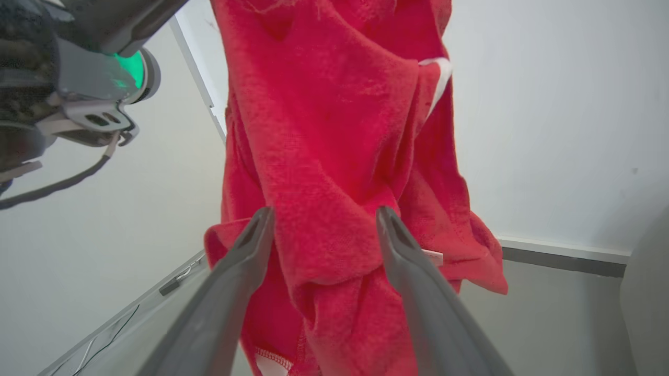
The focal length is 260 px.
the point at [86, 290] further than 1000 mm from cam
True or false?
False.
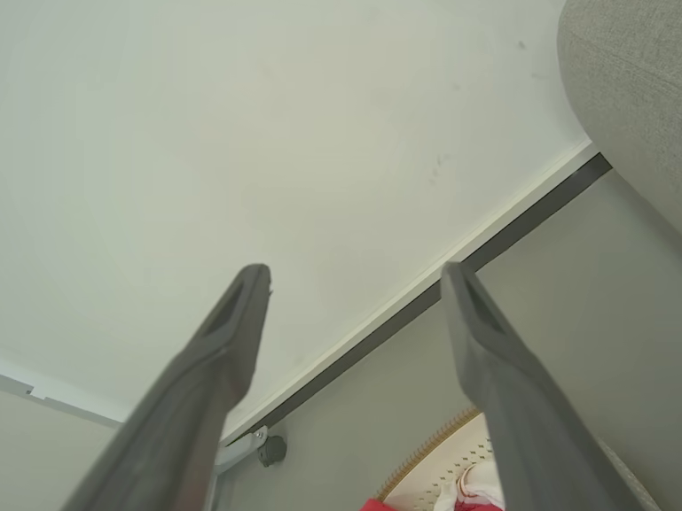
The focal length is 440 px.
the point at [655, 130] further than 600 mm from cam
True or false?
False.
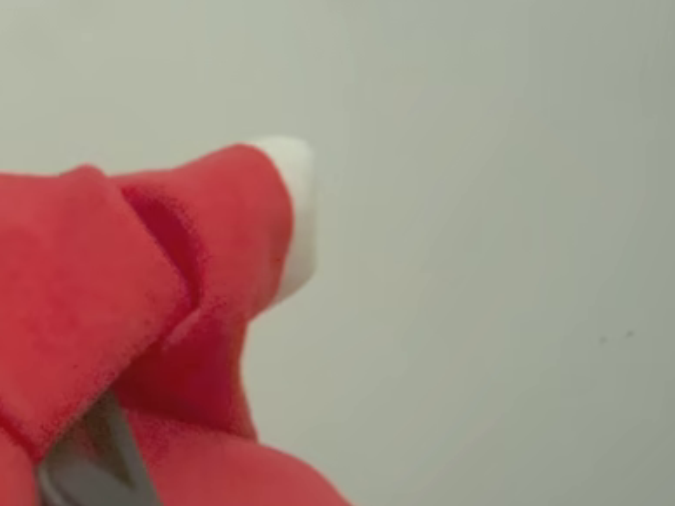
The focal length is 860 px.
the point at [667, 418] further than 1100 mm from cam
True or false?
False.
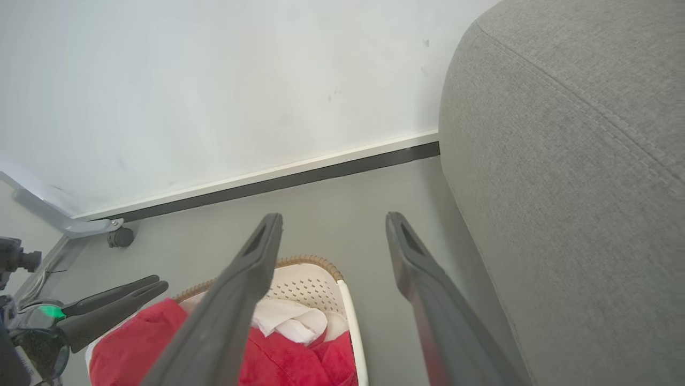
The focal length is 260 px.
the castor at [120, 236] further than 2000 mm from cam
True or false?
False.
